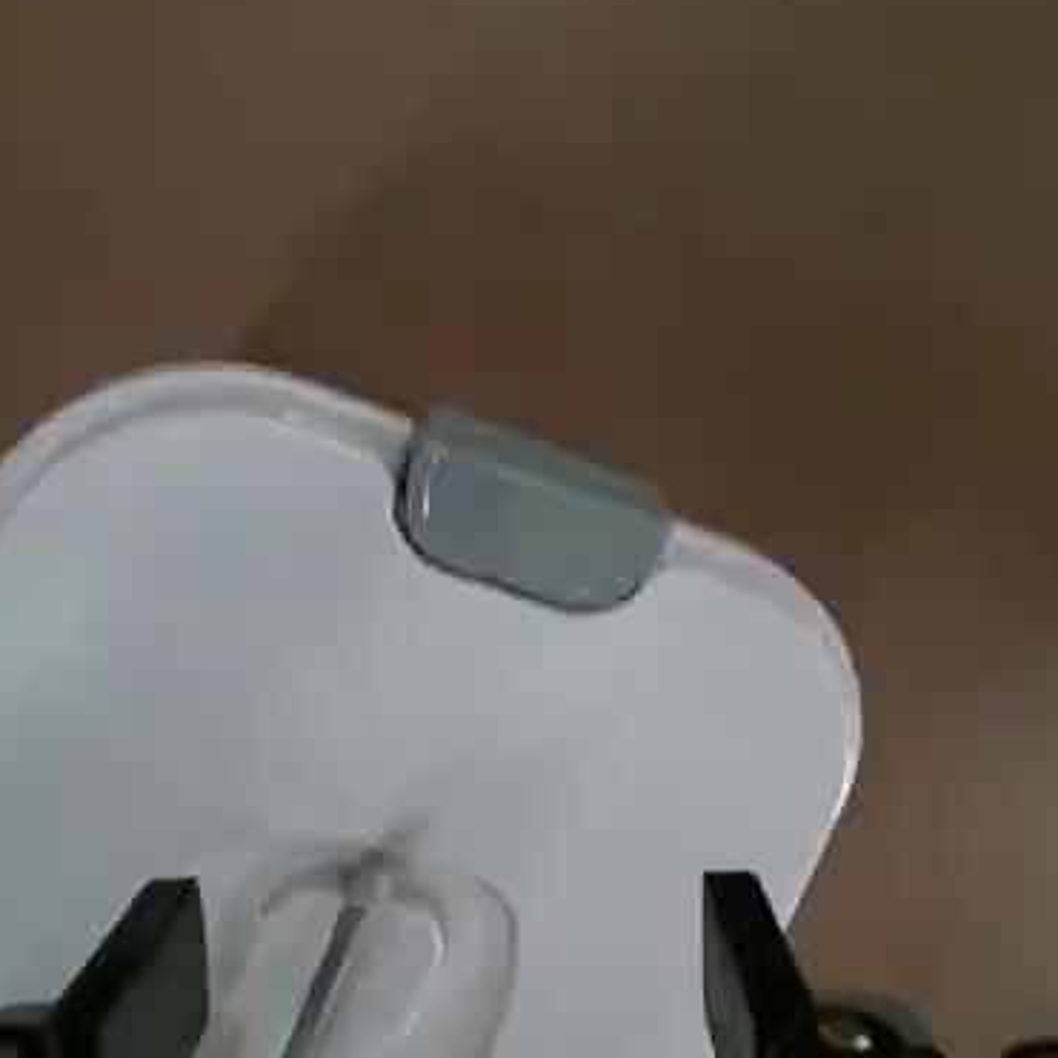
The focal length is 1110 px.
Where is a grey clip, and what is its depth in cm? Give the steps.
Position in the image: (536, 513)
Endpoints: (399, 474), (659, 561)
Size in pixels = sqrt((659 - 399)^2 + (561 - 474)^2) = 274 px
Real size: about 6.7 cm
Distance = focal length * real size / size in pixels = 1110 * 6.7 / 274 = 27.1 cm
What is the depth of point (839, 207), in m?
0.409
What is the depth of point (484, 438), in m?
0.256
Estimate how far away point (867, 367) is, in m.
0.428
